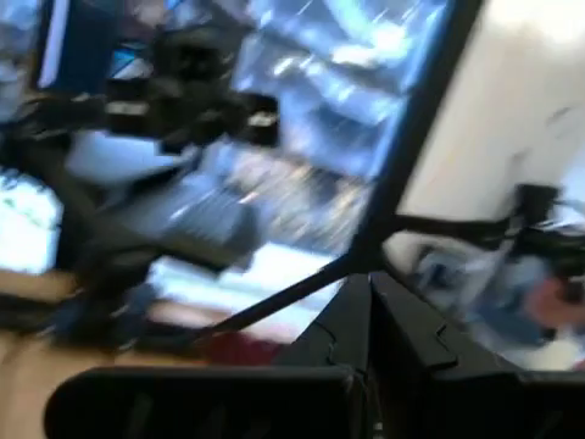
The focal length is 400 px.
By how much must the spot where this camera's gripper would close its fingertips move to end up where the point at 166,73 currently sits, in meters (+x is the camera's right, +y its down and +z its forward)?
(-0.156, -0.178, 0.335)

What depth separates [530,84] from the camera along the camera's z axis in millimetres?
2799

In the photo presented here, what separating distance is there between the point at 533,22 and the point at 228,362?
3226mm

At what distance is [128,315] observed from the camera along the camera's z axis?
2.171ft

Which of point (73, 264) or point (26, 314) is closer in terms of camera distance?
point (26, 314)

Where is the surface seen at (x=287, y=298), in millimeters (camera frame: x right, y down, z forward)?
(-8, 130, 652)

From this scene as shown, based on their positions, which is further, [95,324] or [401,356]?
[95,324]

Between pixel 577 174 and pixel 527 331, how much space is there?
1.351 meters

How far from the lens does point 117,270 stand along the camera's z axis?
592 mm

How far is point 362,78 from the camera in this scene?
2786 millimetres

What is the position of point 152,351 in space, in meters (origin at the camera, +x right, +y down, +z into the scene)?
(-0.220, 0.210, 0.646)

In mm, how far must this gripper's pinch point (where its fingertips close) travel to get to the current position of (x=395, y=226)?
549

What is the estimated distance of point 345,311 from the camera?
0.078 meters

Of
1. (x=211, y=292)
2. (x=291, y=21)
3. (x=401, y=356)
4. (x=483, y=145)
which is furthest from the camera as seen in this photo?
(x=483, y=145)

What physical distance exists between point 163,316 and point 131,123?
40.9 centimetres

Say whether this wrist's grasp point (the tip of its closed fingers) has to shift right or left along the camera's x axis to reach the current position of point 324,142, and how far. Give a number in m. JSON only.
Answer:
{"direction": "right", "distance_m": 0.237}

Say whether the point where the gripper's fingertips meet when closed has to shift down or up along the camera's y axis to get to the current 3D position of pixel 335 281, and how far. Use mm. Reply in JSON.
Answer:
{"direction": "down", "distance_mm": 84}

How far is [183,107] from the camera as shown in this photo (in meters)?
0.420

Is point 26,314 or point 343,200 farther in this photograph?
point 343,200

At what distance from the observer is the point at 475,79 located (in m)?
2.867

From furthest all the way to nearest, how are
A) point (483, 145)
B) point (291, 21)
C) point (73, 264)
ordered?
point (483, 145), point (291, 21), point (73, 264)

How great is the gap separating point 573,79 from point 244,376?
3571mm

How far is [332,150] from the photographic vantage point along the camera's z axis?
309.5 cm

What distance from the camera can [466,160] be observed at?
9.931 feet

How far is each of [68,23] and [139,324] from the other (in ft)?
1.738

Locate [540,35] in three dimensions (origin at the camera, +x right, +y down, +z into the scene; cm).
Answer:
(181.5, -134.7, 271.0)

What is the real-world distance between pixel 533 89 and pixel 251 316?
307.8 cm
